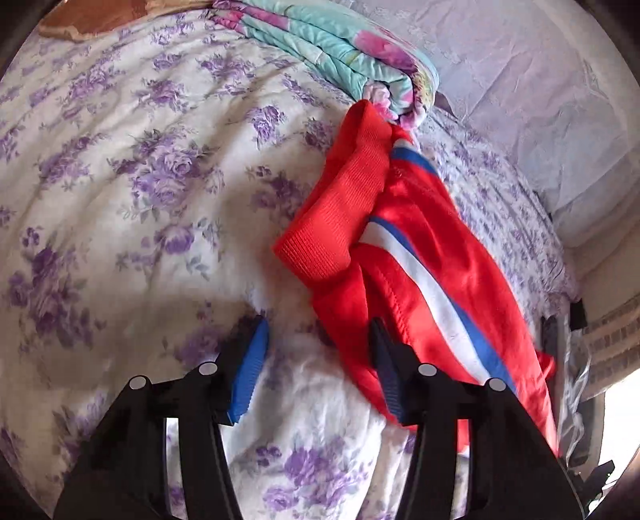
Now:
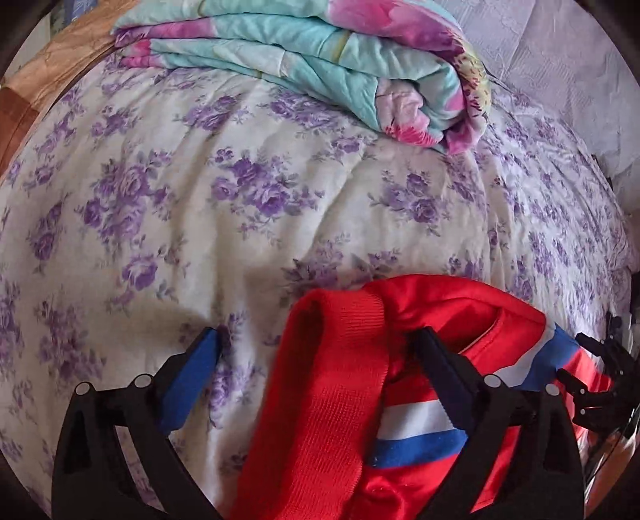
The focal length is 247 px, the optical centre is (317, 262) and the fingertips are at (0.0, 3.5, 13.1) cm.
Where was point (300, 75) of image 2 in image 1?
[326, 66]
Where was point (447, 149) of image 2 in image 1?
[399, 125]
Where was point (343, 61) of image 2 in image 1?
[352, 65]
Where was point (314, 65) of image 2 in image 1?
[336, 63]
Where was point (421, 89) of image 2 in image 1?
[390, 88]
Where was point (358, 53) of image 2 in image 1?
[361, 63]
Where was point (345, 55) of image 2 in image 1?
[354, 62]
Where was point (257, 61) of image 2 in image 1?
[306, 51]
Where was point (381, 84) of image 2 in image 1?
[369, 81]
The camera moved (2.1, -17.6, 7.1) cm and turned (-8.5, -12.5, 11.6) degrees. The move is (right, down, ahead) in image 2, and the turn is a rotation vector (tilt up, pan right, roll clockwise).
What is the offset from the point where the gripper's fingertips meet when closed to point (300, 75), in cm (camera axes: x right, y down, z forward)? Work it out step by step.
In image 1: (326, 66)
Lens distortion: too large to triangulate
Depth by eye ≈ 15.9 cm
Right of the camera ≈ -1.4 cm
Down from the camera ≈ -15.4 cm
From the fingertips = (right, down, depth) - fingertips = (-1.4, -15.4, 15.9) - (0.0, 3.5, 13.1) = (-1.4, -18.9, 2.8) cm
Between the fingers? no
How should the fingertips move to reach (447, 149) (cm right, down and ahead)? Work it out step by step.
In image 1: (399, 125)
Lens distortion: too large to triangulate
Depth by eye ≈ 18.0 cm
Right of the camera ≈ 11.5 cm
Down from the camera ≈ -10.1 cm
From the fingertips = (right, down, depth) - fingertips = (11.5, -10.1, 18.0) - (0.0, 3.5, 13.1) = (11.5, -13.6, 4.9) cm
Between the fingers? no
